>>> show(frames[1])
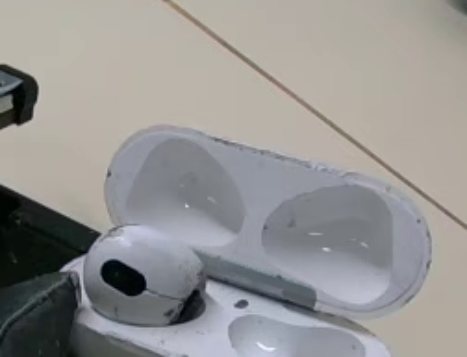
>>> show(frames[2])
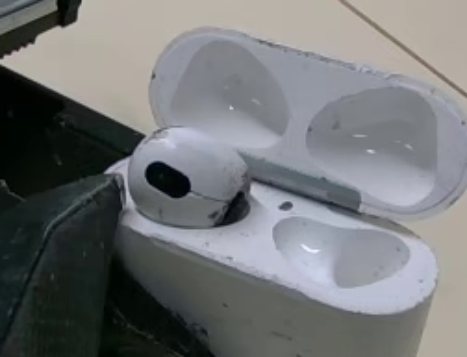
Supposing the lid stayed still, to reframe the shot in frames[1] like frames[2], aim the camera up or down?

Down.

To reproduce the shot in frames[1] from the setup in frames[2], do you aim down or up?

Up.

